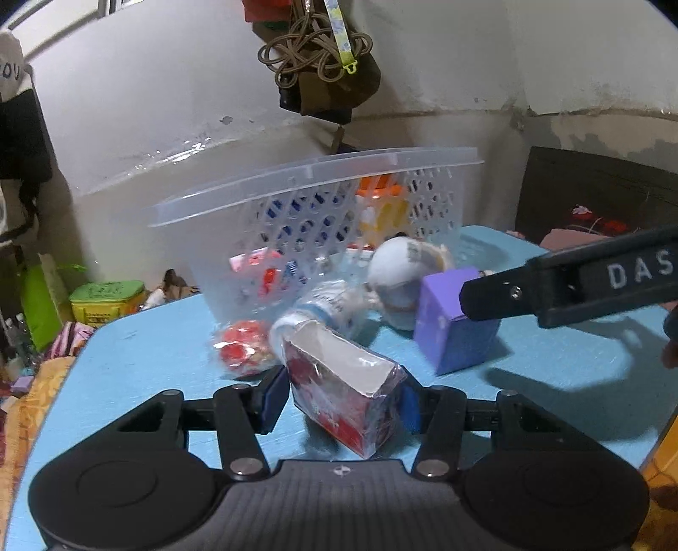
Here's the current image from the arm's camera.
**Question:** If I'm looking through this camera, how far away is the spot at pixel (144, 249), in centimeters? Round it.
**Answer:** From where the picture was taken, the spot at pixel (144, 249) is about 92 centimeters away.

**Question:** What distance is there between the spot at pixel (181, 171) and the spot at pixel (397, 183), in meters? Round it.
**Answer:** The estimated distance from the spot at pixel (397, 183) to the spot at pixel (181, 171) is 0.89 meters.

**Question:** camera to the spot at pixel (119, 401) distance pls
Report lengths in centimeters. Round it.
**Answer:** The distance between the lens and the spot at pixel (119, 401) is 20 centimeters.

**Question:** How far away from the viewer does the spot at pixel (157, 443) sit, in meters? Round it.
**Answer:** The distance from the camera to the spot at pixel (157, 443) is 0.06 meters.

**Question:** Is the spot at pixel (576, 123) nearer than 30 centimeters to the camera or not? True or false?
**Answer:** false

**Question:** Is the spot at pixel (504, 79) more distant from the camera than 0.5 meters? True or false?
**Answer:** true

